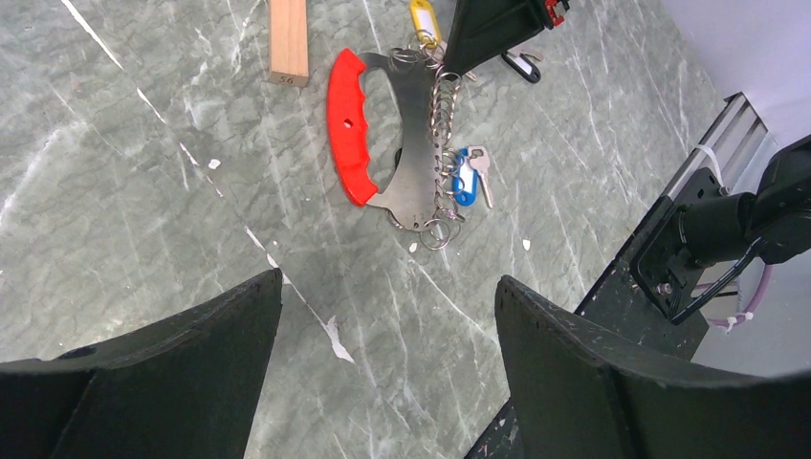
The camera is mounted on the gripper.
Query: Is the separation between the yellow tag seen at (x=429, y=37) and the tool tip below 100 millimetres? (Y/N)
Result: N
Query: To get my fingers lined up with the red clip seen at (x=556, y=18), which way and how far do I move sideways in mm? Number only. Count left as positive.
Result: -110
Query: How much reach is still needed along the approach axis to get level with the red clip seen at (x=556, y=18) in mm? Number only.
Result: 216
